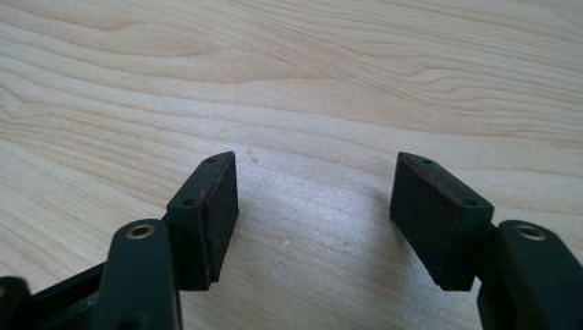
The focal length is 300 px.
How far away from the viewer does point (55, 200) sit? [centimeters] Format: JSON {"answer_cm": 11.2}
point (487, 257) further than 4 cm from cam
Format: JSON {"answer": true}
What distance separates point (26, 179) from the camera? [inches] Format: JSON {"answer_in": 4.6}
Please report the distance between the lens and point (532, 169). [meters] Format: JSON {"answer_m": 0.120}
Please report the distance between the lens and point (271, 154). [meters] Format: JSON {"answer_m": 0.123}
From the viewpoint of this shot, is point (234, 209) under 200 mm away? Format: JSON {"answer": true}
